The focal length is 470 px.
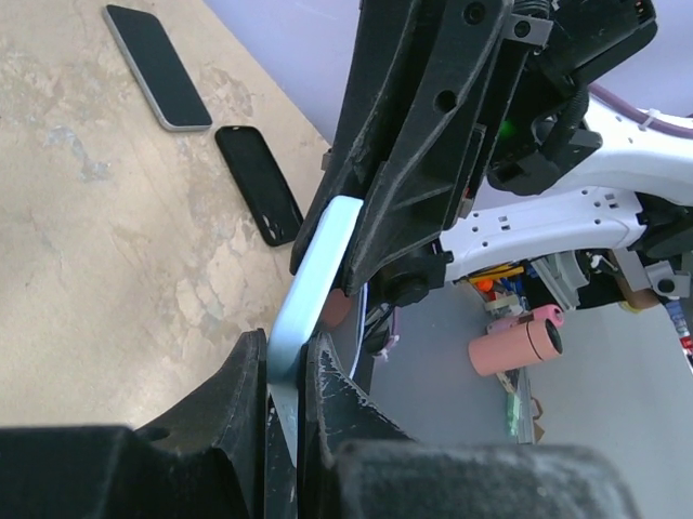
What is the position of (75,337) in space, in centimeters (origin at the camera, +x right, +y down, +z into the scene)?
(-19.4, 5.6, 31.7)

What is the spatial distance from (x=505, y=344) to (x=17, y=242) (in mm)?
694

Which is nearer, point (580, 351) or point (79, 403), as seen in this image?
point (79, 403)

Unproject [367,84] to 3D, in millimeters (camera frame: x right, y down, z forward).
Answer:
(8, -68, 183)

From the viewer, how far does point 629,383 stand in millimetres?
2531

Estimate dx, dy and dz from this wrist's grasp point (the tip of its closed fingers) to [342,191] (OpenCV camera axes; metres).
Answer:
(0.016, -0.052, 0.028)

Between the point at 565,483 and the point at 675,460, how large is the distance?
9.433 feet

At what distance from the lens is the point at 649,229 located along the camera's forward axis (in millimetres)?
470

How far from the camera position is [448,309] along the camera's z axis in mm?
820

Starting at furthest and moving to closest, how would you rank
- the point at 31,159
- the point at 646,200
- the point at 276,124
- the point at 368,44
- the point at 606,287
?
the point at 606,287 → the point at 276,124 → the point at 646,200 → the point at 31,159 → the point at 368,44

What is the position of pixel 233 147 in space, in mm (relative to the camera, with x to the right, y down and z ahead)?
(-131, -129, 529)

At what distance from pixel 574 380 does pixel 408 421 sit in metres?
2.440

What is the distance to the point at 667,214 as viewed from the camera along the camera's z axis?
18.00 inches

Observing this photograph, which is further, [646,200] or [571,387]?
[571,387]

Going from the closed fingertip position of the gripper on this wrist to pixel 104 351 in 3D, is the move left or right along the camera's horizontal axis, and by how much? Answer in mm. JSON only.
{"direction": "left", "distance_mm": 161}

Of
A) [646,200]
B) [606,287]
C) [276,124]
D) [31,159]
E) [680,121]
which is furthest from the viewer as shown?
[606,287]

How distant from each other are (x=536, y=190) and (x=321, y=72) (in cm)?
46.2

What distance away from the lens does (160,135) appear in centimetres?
45.6

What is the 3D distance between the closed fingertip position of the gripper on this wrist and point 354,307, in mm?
359

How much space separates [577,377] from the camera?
8.767 ft

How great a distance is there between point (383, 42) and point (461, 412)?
639 millimetres

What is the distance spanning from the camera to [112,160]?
15.67 inches

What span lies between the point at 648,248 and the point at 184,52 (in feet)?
1.788

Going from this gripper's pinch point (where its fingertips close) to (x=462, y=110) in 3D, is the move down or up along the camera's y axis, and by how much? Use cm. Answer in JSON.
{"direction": "up", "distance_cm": 8.7}

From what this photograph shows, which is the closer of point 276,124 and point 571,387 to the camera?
point 276,124

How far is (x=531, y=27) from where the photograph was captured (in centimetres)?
18.3

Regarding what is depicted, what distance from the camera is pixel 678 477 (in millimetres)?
2242
